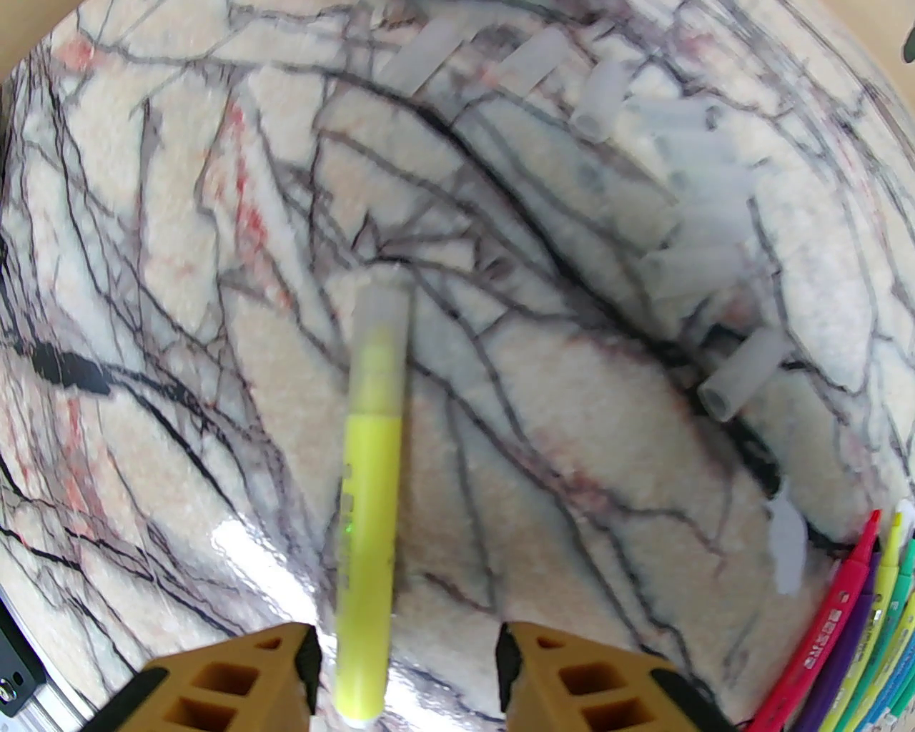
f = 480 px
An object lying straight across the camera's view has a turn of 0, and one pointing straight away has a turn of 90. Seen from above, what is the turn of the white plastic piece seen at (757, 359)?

35 degrees

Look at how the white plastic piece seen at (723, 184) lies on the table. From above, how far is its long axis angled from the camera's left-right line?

16 degrees

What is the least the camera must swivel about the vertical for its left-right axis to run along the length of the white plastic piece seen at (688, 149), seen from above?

14 degrees

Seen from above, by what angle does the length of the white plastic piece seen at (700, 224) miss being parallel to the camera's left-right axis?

12 degrees

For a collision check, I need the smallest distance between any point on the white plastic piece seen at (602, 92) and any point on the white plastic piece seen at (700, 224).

3.6 cm

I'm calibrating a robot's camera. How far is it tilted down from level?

81 degrees

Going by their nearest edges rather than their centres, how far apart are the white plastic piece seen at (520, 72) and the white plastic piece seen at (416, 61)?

1.9 cm

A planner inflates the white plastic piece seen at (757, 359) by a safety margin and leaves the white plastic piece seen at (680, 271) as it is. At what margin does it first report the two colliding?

1.9 cm

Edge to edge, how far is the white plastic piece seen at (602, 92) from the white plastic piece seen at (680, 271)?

4.6 cm

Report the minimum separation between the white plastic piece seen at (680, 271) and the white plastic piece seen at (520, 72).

7.4 cm

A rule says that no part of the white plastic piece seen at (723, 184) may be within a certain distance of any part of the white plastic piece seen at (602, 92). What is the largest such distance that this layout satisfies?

2.7 cm

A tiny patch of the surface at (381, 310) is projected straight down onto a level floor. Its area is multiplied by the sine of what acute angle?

77 degrees

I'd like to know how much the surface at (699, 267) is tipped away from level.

0 degrees

